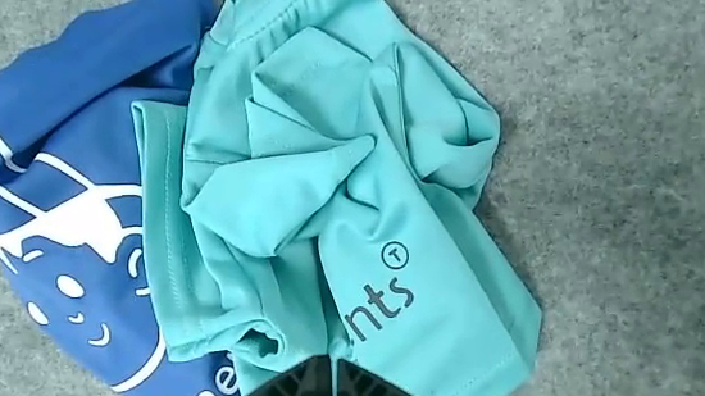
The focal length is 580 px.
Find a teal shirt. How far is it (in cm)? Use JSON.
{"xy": [344, 209], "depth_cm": 22.9}
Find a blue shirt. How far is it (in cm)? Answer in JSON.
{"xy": [48, 195], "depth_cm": 22.4}
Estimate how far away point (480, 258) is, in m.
0.24
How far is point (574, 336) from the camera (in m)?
0.26
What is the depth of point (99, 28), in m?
0.25
